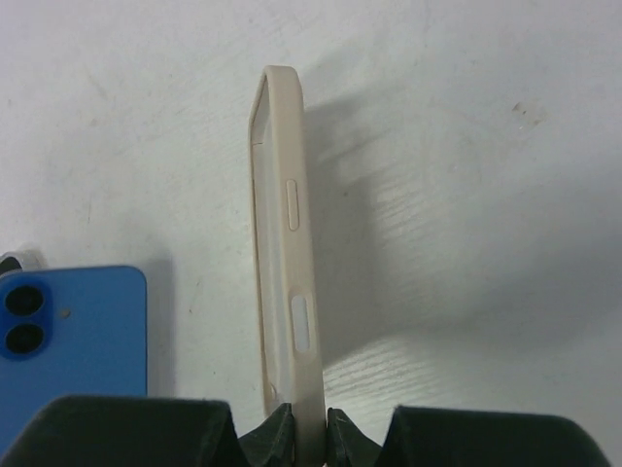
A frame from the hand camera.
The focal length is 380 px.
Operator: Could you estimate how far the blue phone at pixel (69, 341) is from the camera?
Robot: Around 7.5 inches
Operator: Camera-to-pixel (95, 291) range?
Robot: Around 7.8 inches
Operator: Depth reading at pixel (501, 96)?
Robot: Around 6.0 inches
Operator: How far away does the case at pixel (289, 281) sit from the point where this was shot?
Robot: Around 4.6 inches
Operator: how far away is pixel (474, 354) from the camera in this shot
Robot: Around 6.9 inches
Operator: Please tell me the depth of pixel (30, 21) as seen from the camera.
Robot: Around 9.0 inches
